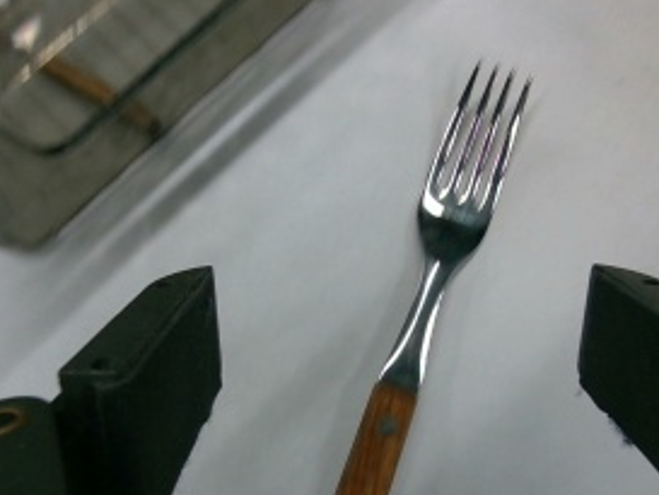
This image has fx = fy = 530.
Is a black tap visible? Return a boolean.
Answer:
false
Find a fork and give the pixel.
Answer:
x=428, y=322
